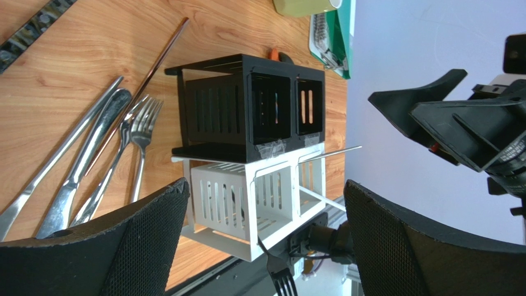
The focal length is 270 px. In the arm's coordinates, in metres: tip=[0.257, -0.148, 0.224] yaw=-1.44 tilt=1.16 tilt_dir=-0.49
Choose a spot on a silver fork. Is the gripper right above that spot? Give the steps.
Silver fork: at (143, 124)
Spot straight below the gripper: (100, 163)
Gap right in the image: about 0.042 m
Gap up in the image: about 0.043 m
Image right, in the arm's axes = (cos(yaw), sin(yaw)) = (cos(-1.44), sin(-1.44)) = (0.130, -0.991)
Image up, in the arm's axes = (-sin(yaw), cos(yaw)) = (0.991, 0.130)
Move = gap right * image right + gap up * image up = 0.042 * (0.130, -0.991) + 0.043 * (0.991, 0.130) = (0.048, -0.036) m
Goal = tip + move = (0.257, -0.148) + (0.048, -0.036) = (0.305, -0.184) m
Length of the move = sqrt(0.048^2 + (-0.036)^2) = 0.060 m
Lined up (within 0.02 m)? 0.060 >= 0.02, so no
